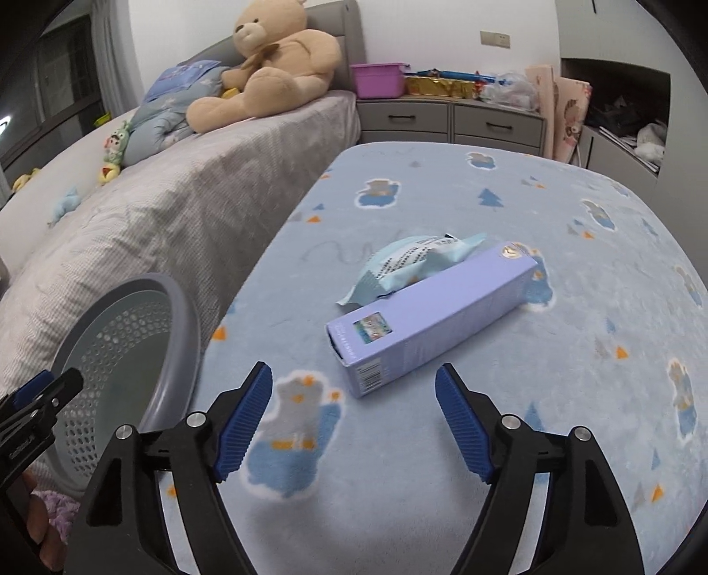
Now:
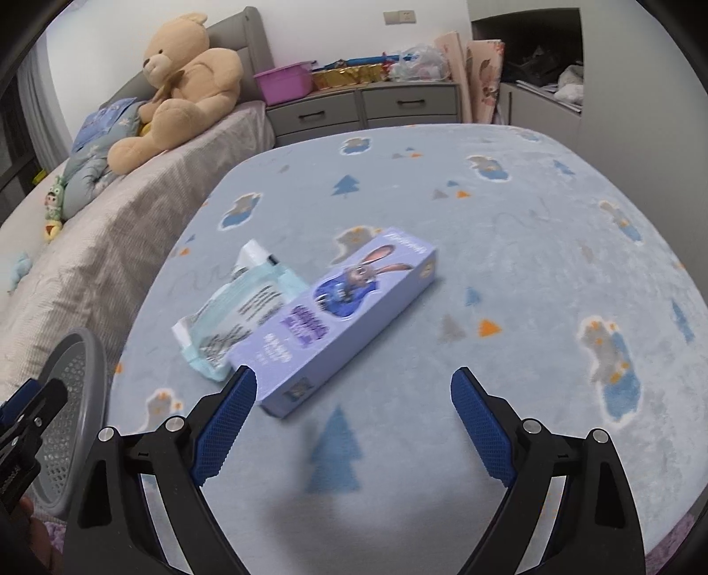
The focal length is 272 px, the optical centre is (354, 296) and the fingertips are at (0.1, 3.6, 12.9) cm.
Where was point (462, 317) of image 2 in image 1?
[606, 341]
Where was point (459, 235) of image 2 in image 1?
[593, 271]
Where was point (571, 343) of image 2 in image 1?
[664, 375]
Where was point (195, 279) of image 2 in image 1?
[339, 251]
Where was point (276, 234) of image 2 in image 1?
[435, 227]
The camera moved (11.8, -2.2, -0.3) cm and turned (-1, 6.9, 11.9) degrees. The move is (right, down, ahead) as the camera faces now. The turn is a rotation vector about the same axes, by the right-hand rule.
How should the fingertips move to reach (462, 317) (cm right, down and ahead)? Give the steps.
In image 1: (606, 341)
Lens distortion: too large to triangulate
Estimated depth ≈ 17.6 cm
Right of the camera ≈ 7.4 cm
Down from the camera ≈ 1.4 cm
Offset = (right, down, depth) - fingertips = (7.4, 1.4, 17.6) - (0.1, 3.6, 12.9) = (7.3, -2.2, 4.7) cm
Would the fingertips close on that exact spot? no
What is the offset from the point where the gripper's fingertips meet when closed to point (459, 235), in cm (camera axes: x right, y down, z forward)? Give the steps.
In image 1: (593, 271)
Lens distortion: too large to triangulate
Estimated depth ≈ 23.0 cm
Right of the camera ≈ 9.5 cm
Down from the camera ≈ -5.5 cm
Offset = (right, down, depth) - fingertips = (9.5, -5.5, 23.0) - (0.1, 3.6, 12.9) = (9.4, -9.1, 10.1) cm
Would the fingertips close on that exact spot? no
